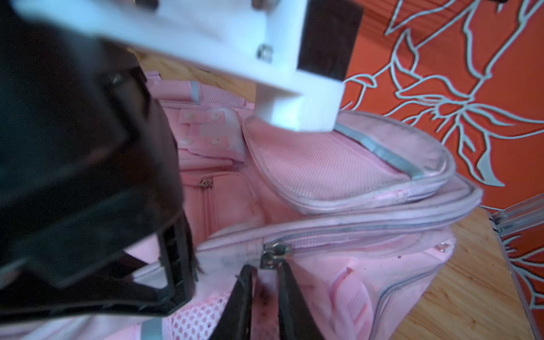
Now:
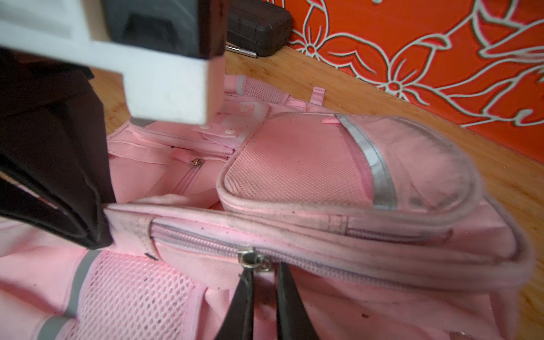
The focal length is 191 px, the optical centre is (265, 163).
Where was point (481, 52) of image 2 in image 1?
[396, 93]
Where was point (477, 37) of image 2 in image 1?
[394, 81]
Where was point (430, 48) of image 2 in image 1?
[362, 85]
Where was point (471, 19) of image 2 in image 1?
[389, 67]
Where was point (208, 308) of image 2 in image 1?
out of view
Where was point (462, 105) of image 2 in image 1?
hidden
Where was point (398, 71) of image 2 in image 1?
hidden
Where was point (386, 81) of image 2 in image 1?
hidden
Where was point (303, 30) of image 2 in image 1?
hidden
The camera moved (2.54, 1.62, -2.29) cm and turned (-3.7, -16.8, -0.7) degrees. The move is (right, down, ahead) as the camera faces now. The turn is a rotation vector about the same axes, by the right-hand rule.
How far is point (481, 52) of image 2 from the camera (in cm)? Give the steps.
Match in image 1: (396, 93)
Lens distortion: small, but non-square pixels can throw off triangulation
Estimated depth: about 33.9 cm
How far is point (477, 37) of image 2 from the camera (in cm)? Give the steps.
Match in image 1: (394, 81)
Lens distortion: small, but non-square pixels can throw off triangulation
Estimated depth: about 33.2 cm
